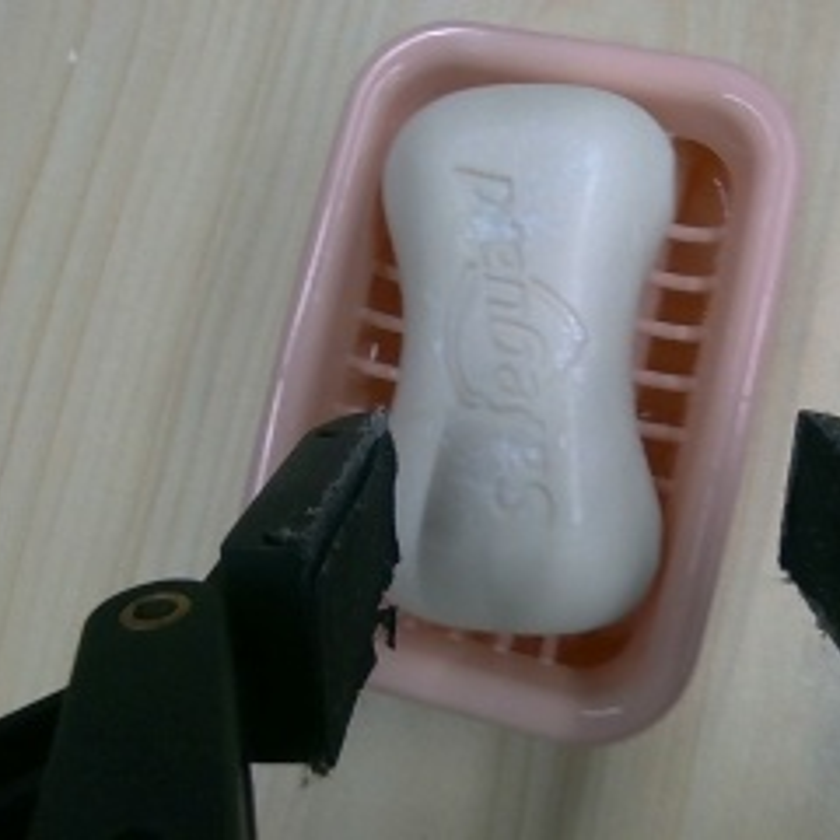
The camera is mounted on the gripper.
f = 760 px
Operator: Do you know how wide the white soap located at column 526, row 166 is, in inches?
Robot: Maybe 1.4in.
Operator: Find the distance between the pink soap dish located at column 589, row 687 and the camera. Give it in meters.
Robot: 0.130m, roughly.
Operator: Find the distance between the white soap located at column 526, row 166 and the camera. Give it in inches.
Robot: Close to 4.8in.
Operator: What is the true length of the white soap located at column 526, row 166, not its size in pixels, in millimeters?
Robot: It comes to about 90mm.
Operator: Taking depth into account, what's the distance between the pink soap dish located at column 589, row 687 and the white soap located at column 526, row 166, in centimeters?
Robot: Estimated: 8.8cm.
